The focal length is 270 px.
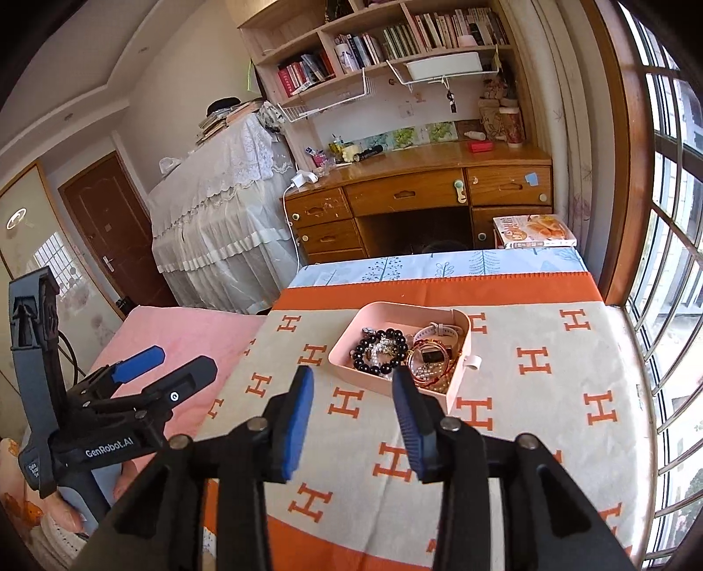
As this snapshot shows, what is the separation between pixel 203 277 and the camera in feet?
5.482

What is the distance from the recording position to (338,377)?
39.8cm

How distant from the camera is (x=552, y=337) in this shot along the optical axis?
306 millimetres

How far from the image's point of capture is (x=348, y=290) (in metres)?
0.557

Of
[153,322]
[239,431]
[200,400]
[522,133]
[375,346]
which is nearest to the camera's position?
[239,431]

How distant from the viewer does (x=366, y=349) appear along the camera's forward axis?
40.4 cm

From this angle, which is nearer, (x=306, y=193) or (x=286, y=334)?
(x=286, y=334)

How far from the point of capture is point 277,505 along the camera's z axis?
0.262 meters

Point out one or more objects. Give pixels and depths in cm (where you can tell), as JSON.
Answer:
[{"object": "red cord bracelet", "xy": [433, 360]}, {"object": "black bead bracelet", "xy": [380, 349]}, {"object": "pink tray", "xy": [347, 373], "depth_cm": 35.8}, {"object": "orange-and-cream H-pattern blanket", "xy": [549, 382], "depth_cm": 26.4}, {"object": "pale watch strap", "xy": [439, 329], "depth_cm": 37.8}]

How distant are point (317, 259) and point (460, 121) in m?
1.076

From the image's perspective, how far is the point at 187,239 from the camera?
1532 millimetres

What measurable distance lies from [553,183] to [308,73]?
127.2 cm

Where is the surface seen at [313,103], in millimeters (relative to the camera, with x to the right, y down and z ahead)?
(-230, -1160, 1237)

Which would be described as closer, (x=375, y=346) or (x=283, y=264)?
(x=375, y=346)

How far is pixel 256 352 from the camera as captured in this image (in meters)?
0.506

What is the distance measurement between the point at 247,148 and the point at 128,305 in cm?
226.9

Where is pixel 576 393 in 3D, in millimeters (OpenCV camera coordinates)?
(279, 113, 235)

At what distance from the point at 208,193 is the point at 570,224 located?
1834 millimetres
